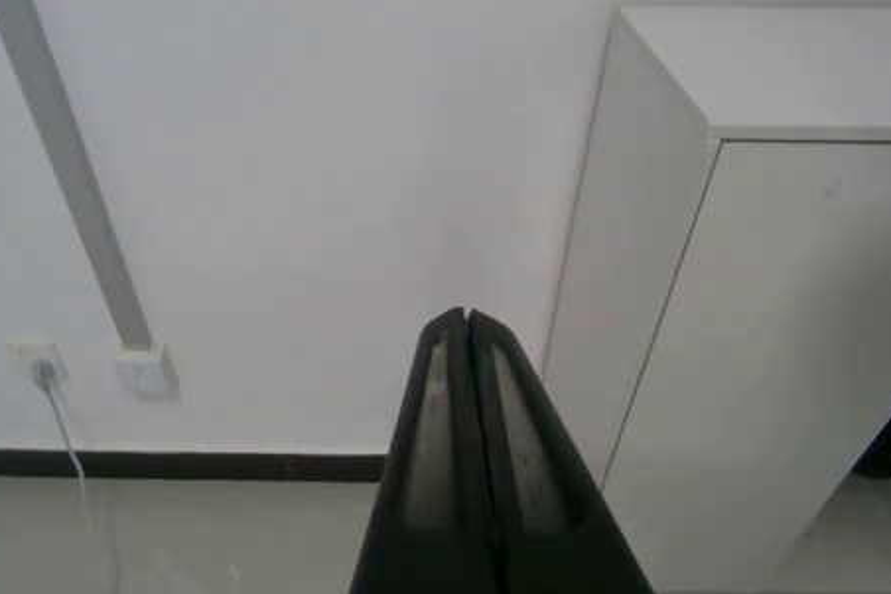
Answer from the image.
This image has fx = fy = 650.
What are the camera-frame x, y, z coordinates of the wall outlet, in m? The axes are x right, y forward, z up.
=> [-0.352, 0.846, -0.015]
